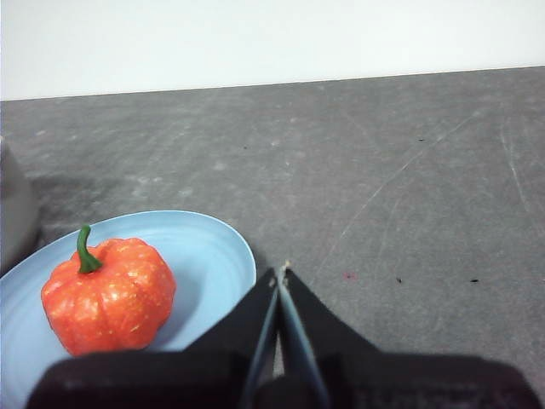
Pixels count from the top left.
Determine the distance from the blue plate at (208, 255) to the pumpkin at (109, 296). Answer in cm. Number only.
10.8

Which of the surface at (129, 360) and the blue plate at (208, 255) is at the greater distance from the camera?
blue plate at (208, 255)

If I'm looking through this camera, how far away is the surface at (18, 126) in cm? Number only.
68.6

